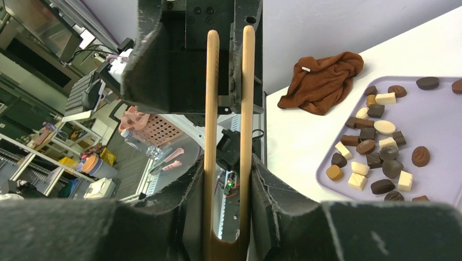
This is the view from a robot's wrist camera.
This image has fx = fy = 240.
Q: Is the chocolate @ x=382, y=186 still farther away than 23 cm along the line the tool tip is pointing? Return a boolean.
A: false
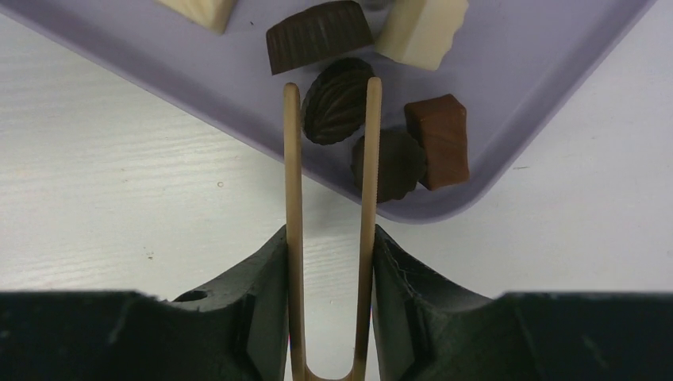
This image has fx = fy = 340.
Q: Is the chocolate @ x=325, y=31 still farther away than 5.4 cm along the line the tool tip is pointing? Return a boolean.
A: false
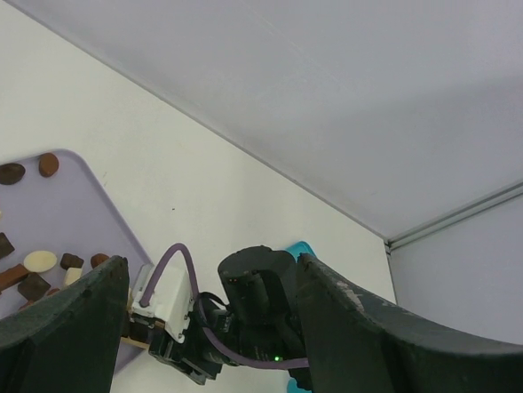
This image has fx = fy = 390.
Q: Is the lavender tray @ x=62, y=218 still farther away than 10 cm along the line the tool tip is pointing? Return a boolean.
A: true
